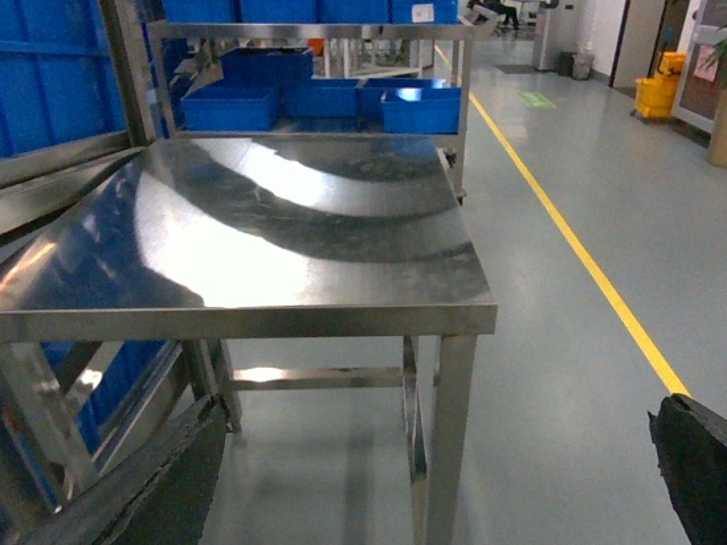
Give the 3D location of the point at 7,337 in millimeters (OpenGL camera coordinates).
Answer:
(-355, -66, -545)

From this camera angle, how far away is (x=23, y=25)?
0.823 meters

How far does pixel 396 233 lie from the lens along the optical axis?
2.229 feet

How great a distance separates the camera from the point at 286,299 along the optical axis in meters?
0.540

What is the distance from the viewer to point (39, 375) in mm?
602

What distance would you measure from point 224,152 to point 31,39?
1.060ft

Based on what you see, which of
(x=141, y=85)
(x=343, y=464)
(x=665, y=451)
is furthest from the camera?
(x=343, y=464)

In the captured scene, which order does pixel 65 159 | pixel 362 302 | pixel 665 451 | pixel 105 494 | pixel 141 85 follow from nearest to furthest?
pixel 105 494 → pixel 665 451 → pixel 362 302 → pixel 65 159 → pixel 141 85

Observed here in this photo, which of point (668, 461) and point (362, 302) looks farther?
point (362, 302)

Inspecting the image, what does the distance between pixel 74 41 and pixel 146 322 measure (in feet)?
2.195

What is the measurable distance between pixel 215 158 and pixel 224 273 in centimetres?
44.1

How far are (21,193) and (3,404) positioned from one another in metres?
0.256

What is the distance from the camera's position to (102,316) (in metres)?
0.537

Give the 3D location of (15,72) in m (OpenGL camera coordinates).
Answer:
(-0.502, 0.290, -0.802)

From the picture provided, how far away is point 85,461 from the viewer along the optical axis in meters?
0.696

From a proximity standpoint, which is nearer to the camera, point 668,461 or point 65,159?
point 668,461

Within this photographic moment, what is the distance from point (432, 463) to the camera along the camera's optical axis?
0.655 metres

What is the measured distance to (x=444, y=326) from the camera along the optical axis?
53.2 centimetres

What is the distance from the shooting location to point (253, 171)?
908 millimetres

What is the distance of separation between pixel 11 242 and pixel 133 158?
1.215 feet

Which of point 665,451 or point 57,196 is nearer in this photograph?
point 665,451

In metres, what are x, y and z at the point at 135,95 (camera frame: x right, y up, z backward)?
(-0.420, 0.327, -1.015)

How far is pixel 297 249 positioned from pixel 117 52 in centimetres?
60.5
